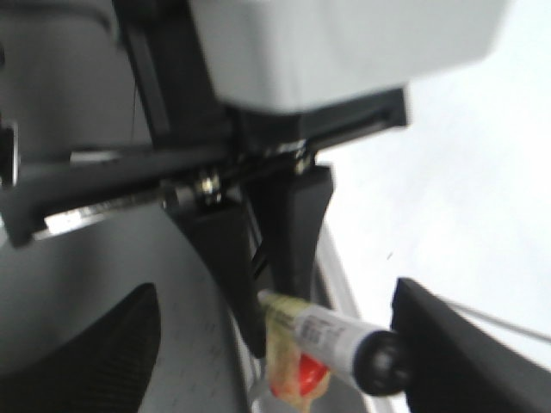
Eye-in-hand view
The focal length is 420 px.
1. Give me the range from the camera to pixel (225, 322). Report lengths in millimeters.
1213mm.
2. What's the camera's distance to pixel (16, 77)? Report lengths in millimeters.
976mm.
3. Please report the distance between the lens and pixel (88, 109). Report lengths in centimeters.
111.4cm.
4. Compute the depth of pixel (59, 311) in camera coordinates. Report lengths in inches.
43.9in.
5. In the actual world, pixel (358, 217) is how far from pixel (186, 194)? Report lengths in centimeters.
26.0cm.
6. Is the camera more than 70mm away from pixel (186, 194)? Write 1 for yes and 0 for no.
1
